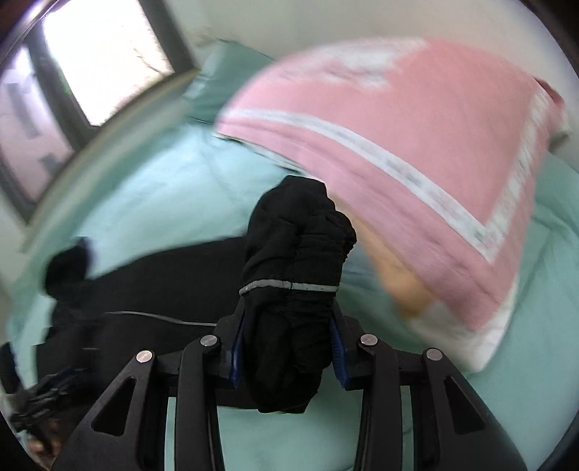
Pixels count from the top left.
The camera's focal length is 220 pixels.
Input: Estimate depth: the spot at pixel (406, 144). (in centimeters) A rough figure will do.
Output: 16 centimeters
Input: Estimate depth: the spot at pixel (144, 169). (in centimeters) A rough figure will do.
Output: 59 centimeters
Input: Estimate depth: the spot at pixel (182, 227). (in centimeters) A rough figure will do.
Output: 33 centimeters
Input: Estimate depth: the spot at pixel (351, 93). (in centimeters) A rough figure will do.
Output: 21 centimeters
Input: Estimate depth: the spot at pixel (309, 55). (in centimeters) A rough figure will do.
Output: 29 centimeters
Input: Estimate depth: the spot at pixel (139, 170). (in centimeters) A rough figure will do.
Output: 61 centimeters
